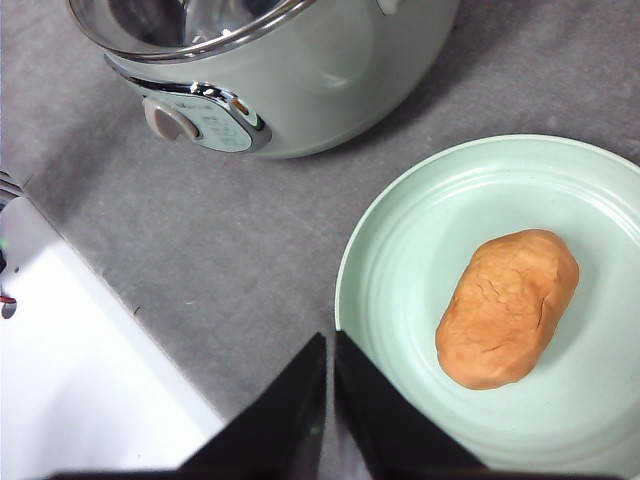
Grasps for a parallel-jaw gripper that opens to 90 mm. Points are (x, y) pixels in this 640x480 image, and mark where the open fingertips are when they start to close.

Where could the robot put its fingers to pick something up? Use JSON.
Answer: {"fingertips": [[442, 281], [574, 344]]}

